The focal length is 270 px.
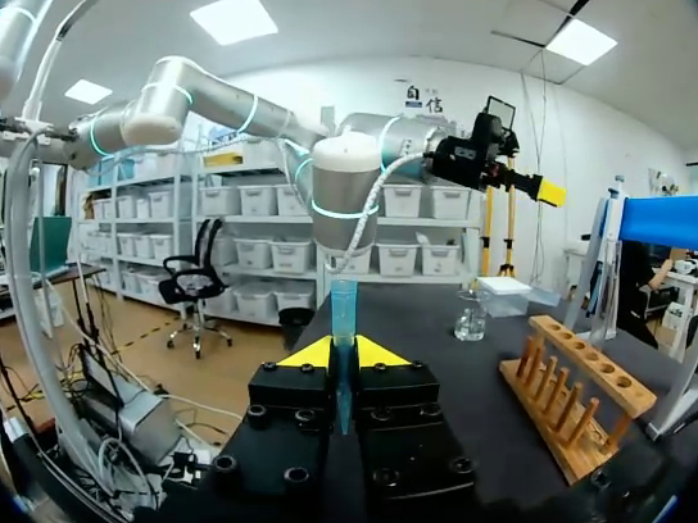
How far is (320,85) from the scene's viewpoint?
225.1cm

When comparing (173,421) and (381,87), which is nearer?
(173,421)

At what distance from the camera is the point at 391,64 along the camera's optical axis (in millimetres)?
2139

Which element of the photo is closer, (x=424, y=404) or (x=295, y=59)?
(x=424, y=404)

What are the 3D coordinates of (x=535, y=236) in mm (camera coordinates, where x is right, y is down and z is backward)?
(1856, -211, -2222)

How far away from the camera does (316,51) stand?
6.868 ft

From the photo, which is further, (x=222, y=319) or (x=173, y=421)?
(x=222, y=319)

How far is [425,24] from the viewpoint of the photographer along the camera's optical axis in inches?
61.92

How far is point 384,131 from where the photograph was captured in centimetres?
37.2

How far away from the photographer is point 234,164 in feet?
6.530

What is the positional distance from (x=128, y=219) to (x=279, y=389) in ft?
10.524

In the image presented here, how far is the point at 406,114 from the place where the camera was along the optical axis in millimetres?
2209

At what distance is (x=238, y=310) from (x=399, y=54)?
2.879 meters

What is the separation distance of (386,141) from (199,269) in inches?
63.54

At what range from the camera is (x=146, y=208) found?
2157 millimetres

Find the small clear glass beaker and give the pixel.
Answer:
(471, 317)

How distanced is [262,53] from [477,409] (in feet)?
10.037

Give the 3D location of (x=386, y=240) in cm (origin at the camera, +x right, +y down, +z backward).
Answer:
(31.3, -17.4, -222.5)
